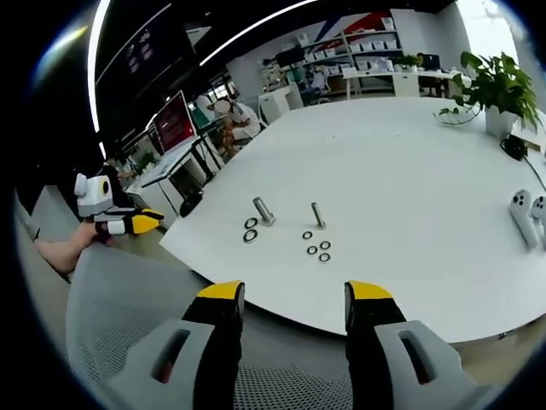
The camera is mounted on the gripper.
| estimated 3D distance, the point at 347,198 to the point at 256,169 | 379 millimetres |
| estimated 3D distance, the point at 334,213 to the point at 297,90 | 4434 millimetres |
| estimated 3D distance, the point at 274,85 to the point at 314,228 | 5287 millimetres |
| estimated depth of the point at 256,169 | 641 millimetres |
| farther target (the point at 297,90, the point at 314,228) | the point at 297,90 |
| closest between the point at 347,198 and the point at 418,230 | the point at 418,230 |
